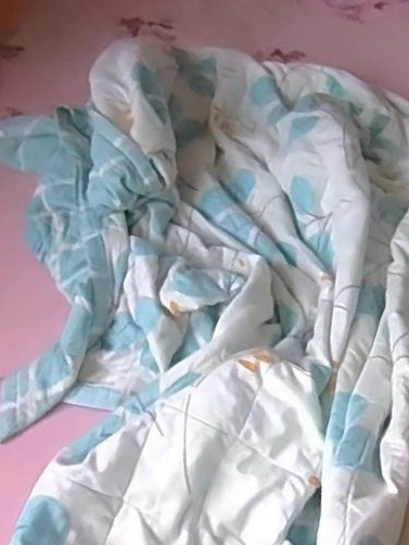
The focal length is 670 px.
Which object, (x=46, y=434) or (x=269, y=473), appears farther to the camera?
(x=46, y=434)

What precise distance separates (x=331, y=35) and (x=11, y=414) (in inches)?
39.95

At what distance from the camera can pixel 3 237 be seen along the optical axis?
1.048 meters

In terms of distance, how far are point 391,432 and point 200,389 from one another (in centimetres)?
22.0

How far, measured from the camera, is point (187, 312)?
2.789 ft

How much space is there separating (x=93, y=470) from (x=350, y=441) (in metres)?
0.273

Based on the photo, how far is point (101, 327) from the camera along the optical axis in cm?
89.8

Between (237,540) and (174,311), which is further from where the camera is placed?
(174,311)

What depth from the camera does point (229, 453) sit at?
72.5 centimetres

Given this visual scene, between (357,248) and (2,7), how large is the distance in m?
1.266

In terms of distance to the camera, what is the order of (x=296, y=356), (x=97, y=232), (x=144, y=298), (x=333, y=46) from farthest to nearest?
(x=333, y=46)
(x=97, y=232)
(x=144, y=298)
(x=296, y=356)

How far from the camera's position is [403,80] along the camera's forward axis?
1.295 metres

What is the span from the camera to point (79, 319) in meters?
0.869

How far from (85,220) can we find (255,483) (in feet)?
1.519

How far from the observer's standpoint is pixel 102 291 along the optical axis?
0.896 metres

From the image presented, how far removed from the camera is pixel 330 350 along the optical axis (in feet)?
2.540

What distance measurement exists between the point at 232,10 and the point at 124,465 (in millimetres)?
1141

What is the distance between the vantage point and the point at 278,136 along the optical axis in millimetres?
1096

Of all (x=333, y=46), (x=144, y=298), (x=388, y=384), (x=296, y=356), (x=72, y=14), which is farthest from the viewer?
(x=72, y=14)

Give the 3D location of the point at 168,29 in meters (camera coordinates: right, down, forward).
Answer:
(-0.075, -0.522, 1.446)

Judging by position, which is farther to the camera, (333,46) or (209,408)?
(333,46)

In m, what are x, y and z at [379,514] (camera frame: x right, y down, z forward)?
(0.133, 0.184, 0.504)

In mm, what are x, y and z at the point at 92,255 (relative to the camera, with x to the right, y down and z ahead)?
(-150, -23, 928)
